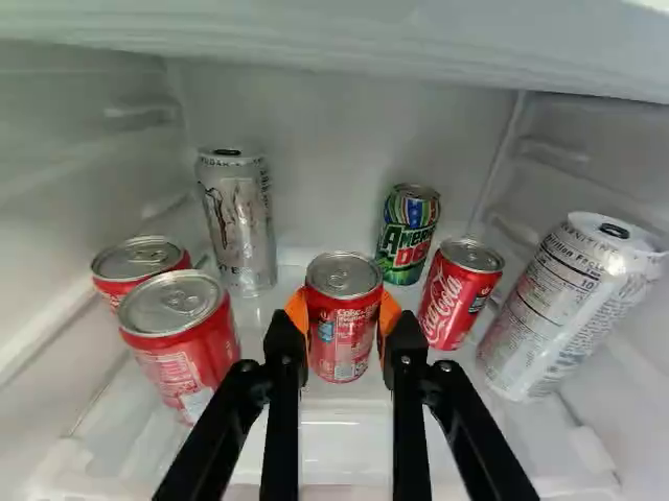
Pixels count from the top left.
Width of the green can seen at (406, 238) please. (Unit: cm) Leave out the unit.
5.8
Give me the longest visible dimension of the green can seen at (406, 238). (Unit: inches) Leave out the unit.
4.8
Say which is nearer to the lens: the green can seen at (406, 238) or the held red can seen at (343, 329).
held red can
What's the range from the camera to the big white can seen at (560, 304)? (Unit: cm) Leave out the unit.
16.1
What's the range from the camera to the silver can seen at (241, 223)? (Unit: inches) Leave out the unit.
9.3
